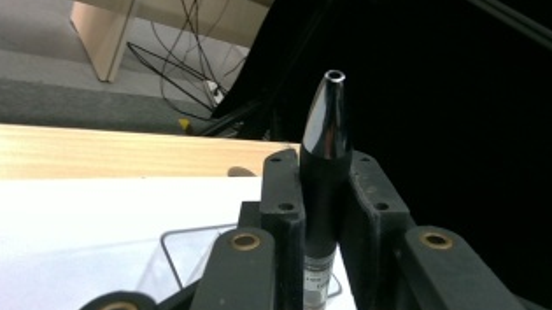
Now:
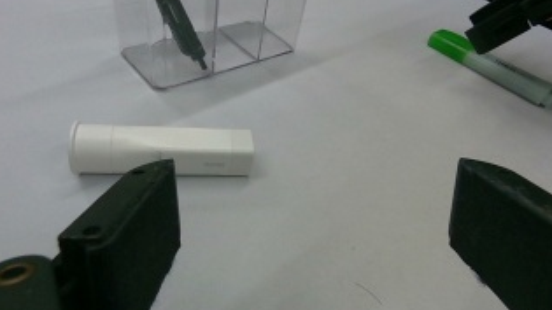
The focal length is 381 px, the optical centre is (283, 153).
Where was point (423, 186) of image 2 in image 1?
out of view
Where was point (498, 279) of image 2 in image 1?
on the gripper
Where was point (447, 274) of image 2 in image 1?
out of view
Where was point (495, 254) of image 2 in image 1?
on the gripper
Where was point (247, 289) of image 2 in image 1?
out of view
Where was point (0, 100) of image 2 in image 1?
out of view
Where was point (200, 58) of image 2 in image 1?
out of view
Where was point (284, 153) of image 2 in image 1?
out of view
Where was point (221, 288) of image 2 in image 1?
out of view
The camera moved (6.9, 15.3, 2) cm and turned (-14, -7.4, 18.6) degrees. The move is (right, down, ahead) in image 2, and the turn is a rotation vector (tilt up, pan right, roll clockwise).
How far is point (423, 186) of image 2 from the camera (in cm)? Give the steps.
Match in image 1: out of view, so can't triangulate
Depth by eye ≈ 22.8 cm
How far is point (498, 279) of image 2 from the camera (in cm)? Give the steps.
Match in image 1: it moves with the camera, so can't triangulate
Depth by eye ≈ 8.4 cm
